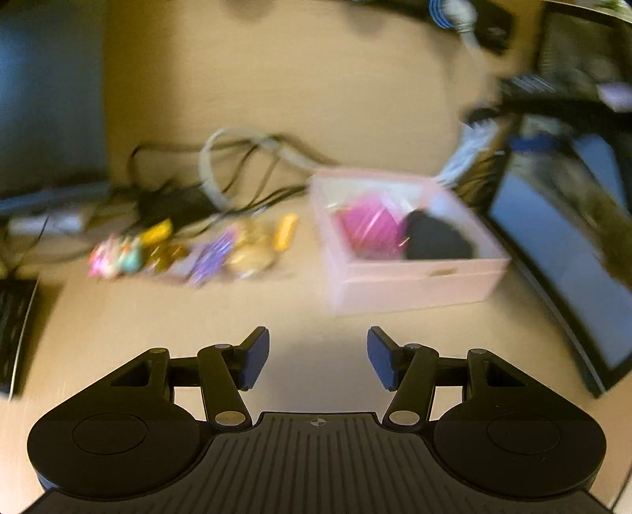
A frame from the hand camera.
**I want to know how far pixel (310, 137) is from the camera.**
around 39.4 centimeters

**Measure how far pixel (234, 116) and pixel (442, 122) are from each other.**
around 31.8 centimeters

**How far is pixel (384, 138) from where the picture was taken?**
around 41.2 centimeters

**Which is closer to where the photo was taken from, pixel (234, 116) or pixel (414, 184)?**
pixel (234, 116)

**Estimate depth: pixel (273, 8).**
around 26.6 centimeters

**Given 56 centimeters, is pixel (442, 122) nearer the camera than that? Yes or no?**
yes

**Say whether pixel (347, 384) is located less than 50 centimeters from the camera that shot this. Yes or no?**
yes

